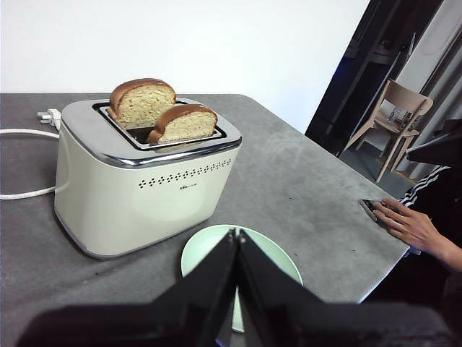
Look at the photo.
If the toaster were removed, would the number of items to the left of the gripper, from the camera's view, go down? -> yes
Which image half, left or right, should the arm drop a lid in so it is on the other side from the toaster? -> right
